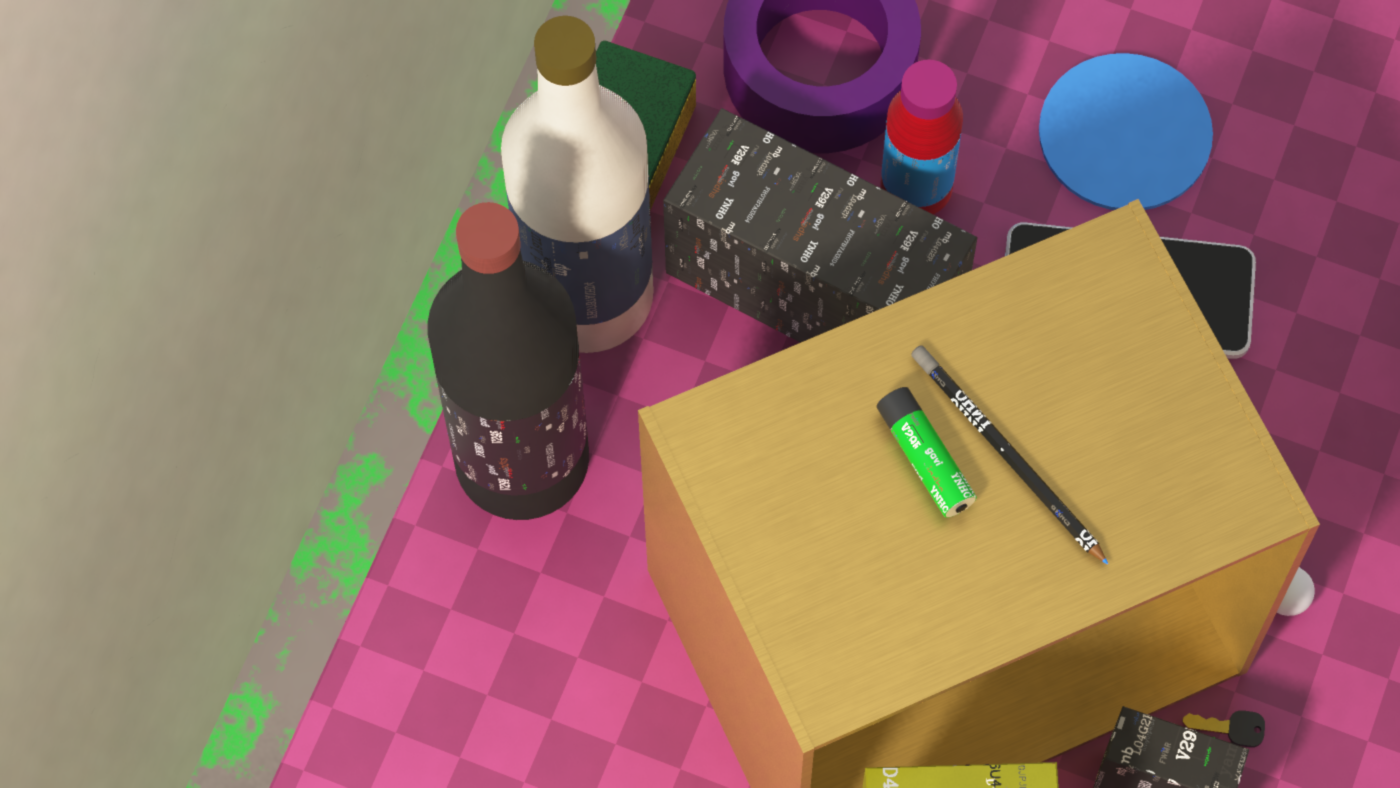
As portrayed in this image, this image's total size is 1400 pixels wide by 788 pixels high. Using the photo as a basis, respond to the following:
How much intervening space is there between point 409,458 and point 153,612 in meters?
0.382

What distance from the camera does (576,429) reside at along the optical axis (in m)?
1.788

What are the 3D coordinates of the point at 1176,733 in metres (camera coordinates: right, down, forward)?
(0.246, 0.175, 1.720)

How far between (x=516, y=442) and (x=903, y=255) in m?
0.238

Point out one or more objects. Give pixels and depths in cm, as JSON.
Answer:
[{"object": "box", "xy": [799, 234], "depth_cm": 181.4}, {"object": "battery", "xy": [926, 452], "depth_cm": 159.7}]

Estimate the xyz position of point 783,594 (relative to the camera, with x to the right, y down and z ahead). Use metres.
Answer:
(0.040, 0.096, 1.589)

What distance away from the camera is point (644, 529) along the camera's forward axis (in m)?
1.855

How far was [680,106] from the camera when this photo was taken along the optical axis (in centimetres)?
190.9

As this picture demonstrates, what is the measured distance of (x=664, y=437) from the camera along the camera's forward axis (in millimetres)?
1620

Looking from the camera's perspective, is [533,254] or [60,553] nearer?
[533,254]

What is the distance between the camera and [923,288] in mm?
1801

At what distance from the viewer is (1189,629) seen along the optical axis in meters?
1.825

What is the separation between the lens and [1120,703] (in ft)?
5.937

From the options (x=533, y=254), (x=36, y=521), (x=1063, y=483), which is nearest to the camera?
(x=1063, y=483)

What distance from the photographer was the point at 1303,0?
1.978 m

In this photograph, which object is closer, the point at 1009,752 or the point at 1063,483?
the point at 1063,483

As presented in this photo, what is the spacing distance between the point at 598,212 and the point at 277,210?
19.89 inches

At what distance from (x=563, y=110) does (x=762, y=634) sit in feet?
0.939
